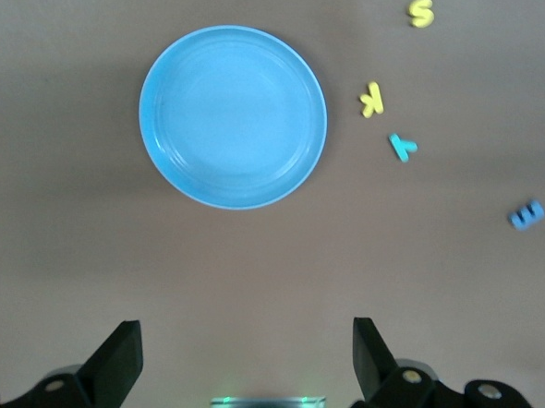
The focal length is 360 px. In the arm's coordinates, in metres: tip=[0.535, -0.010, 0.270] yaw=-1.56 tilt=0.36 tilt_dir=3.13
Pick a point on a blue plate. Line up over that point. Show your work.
Blue plate: pixel (233, 116)
Where the gripper would land: (263, 141)
Error right in the image ~ -0.034 m
Error up in the image ~ 0.028 m
Image right, in the arm's axes = (cos(yaw), sin(yaw)) = (cos(-1.56), sin(-1.56)) = (0.011, -1.000)
Image up, in the arm's axes = (-sin(yaw), cos(yaw)) = (1.000, 0.011)
Move = error right * image right + error up * image up = -0.034 * (0.011, -1.000) + 0.028 * (1.000, 0.011) = (0.028, 0.034) m
Goal = tip + move = (0.535, -0.010) + (0.028, 0.034) = (0.563, 0.024) m
Length of the move = sqrt(0.028**2 + 0.034**2) = 0.044 m
Already lined up (within 0.02 m)? 0.044 >= 0.02, so no
